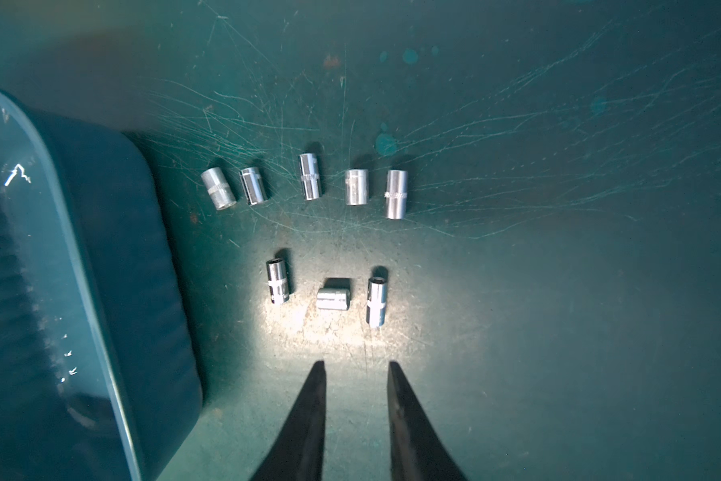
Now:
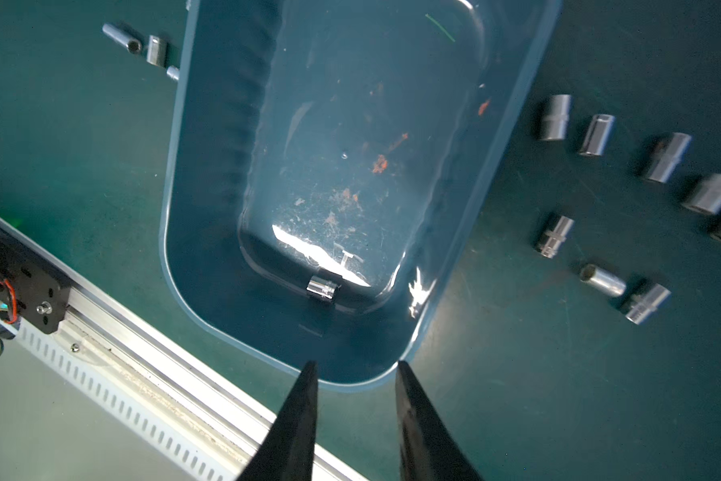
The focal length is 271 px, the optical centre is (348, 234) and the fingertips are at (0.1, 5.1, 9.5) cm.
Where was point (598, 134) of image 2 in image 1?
[250, 185]
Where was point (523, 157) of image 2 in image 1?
[225, 227]
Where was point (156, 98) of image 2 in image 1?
out of view
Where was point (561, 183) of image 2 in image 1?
[264, 230]
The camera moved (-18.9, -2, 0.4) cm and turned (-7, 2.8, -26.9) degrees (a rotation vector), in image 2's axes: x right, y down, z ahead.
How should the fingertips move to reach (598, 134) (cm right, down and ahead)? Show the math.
Same point in image 1: (250, 185)
Lens distortion: small
Corrected for the turn = (250, 185) rotated by (7, -2.8, 26.9) degrees = (274, 105)
Disparity in x = 274 - 598 = -324 px
Pixels from centre = 274 - 348 = -74 px
Depth = (focal length × move right - pixels from centre × move ahead) / disparity = (271 × (-18.9) - (-74) × 0.4) / (-324) = (-5121.9 - (-29.6)) / (-324) = -5092.3 / (-324) = 15.7 cm
Right of the camera ≈ 14.6 cm
Down from the camera ≈ -5.4 cm
From the fingertips = (right, down, depth) - fingertips = (14.6, -5.4, 15.7) - (0.1, 5.1, 9.5) = (14.5, -10.5, 6.2) cm
Between the fingers? no
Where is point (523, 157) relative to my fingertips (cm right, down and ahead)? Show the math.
Same point in image 1: (225, 227)
Lens distortion: small
Corrected for the turn = (225, 227) rotated by (7, -2.8, 26.9) degrees = (231, 133)
Disparity in x = 231 - 523 = -292 px
Pixels from centre = 231 - 348 = -117 px
Depth = (focal length × move right - pixels from centre × move ahead) / disparity = (271 × (-18.9) - (-117) × 0.4) / (-292) = (-5121.9 - (-46.8)) / (-292) = -5075.1 / (-292) = 17.4 cm
Right of the camera ≈ 11.3 cm
Down from the camera ≈ -4.6 cm
From the fingertips = (right, down, depth) - fingertips = (11.3, -4.6, 17.4) - (0.1, 5.1, 9.5) = (11.2, -9.7, 7.9) cm
Between the fingers? no
